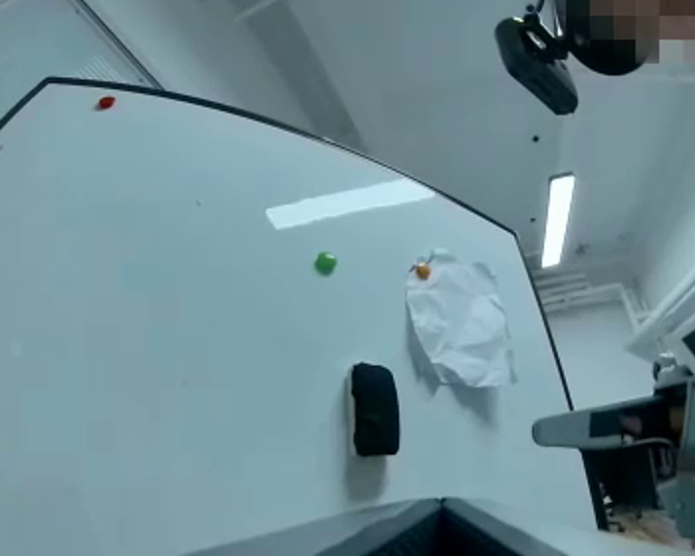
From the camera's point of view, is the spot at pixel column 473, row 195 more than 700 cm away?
No
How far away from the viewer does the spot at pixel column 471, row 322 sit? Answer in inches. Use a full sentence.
From the viewpoint of this photo, the spot at pixel column 471, row 322 is 19.8 in away.
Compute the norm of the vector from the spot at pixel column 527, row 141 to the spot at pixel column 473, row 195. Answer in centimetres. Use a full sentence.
The spot at pixel column 527, row 141 and the spot at pixel column 473, row 195 are 72.0 cm apart.
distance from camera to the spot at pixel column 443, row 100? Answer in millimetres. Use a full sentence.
The camera is separated from the spot at pixel column 443, row 100 by 2185 mm.
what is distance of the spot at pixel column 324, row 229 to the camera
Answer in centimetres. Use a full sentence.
The spot at pixel column 324, row 229 is at a depth of 51.0 cm.
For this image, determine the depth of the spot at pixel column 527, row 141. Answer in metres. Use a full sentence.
The camera is separated from the spot at pixel column 527, row 141 by 2.313 m.
